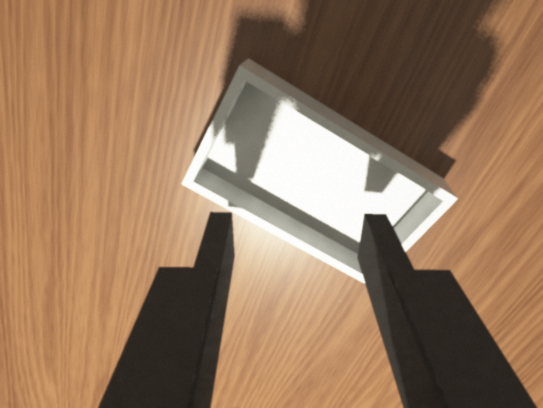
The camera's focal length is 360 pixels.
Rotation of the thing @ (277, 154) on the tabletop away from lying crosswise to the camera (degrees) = 29
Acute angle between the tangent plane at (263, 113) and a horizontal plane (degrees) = 0
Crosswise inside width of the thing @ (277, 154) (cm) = 6
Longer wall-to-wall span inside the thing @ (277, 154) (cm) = 10
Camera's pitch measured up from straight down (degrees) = 30
